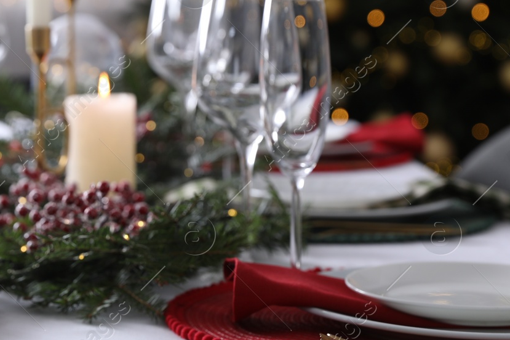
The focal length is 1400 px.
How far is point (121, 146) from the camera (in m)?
1.287
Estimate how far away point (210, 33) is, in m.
1.147
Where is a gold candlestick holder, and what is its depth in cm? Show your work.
Pixel: (40, 73)
Edge pixels: (39, 28), (42, 169)
Size in the image = √((42 − 39)² + (169 − 28)²) = 141 px
Real size ≈ 13.6 cm
Depth = focal length × real size / size in the image = 1400 × 13.6 / 141 = 135.0 cm
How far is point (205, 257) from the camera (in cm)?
105.9
